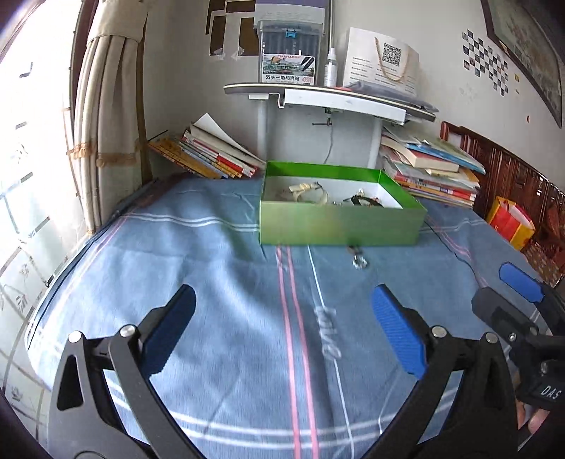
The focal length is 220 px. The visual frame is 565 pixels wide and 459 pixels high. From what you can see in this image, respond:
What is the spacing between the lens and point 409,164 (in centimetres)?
46.7

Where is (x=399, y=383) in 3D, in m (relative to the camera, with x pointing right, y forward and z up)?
(0.115, 0.146, -0.157)

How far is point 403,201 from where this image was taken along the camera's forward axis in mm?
381

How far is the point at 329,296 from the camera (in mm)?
251

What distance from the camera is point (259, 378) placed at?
16.0 cm

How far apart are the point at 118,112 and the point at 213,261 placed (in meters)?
0.35

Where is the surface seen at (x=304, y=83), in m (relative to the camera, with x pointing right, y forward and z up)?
(0.053, 0.432, 0.332)

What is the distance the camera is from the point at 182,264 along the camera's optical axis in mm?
278

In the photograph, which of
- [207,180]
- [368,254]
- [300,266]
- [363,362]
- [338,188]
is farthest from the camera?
[207,180]

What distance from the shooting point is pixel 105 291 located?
0.705 ft

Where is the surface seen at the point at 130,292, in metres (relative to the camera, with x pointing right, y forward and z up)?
(-0.199, 0.224, -0.089)

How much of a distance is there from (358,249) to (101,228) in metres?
0.49

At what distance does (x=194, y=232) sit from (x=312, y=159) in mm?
481

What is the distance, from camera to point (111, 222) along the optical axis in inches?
13.78

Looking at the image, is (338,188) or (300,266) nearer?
(300,266)

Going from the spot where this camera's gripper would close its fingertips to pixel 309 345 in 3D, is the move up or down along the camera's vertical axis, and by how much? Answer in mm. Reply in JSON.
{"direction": "down", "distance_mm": 86}

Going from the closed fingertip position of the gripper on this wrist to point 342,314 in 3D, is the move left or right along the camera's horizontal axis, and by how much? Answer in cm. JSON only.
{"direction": "right", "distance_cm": 6.9}

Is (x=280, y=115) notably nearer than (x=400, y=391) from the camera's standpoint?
No

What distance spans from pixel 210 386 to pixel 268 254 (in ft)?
0.66

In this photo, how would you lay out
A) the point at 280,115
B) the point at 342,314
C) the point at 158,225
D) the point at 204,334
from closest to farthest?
the point at 204,334 → the point at 342,314 → the point at 158,225 → the point at 280,115

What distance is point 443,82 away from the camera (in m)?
0.51

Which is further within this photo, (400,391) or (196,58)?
(196,58)

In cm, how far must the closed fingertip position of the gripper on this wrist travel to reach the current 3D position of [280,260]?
17.5

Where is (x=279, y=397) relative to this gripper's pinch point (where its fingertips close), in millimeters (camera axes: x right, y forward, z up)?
(-2, 14, -116)

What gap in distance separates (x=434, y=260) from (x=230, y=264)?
0.34 m

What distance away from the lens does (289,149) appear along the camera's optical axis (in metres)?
0.67

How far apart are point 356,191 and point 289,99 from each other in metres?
0.26
